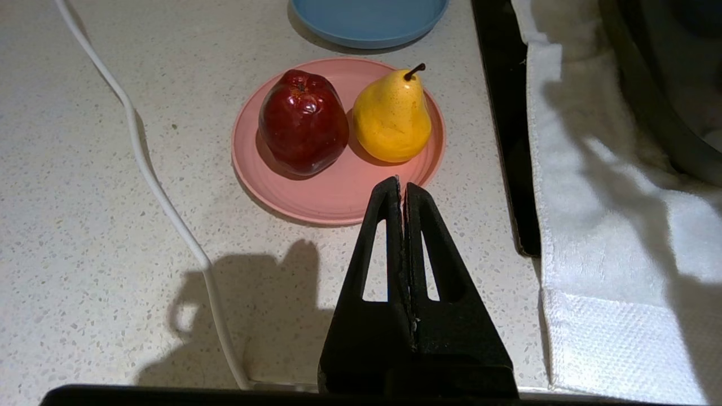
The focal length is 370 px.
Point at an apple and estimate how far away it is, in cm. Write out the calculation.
Location: (303, 128)
Endpoints: (270, 89), (338, 157)
Apparent span = √((338 − 270)² + (157 − 89)²) = 96 px
Real span ≈ 7.3 cm
Distance = focal length × real span ÷ apparent span = 370 × 7.3 ÷ 96 = 28.1 cm
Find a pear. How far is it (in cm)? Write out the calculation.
Location: (391, 115)
Endpoints: (380, 78), (402, 162)
Apparent span = √((402 − 380)² + (162 − 78)²) = 87 px
Real span ≈ 7.2 cm
Distance = focal length × real span ÷ apparent span = 370 × 7.2 ÷ 87 = 30.6 cm
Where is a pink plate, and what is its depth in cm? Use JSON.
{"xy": [338, 198], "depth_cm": 31.7}
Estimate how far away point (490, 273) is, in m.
0.296
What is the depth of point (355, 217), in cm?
29.7
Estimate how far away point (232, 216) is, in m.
0.312
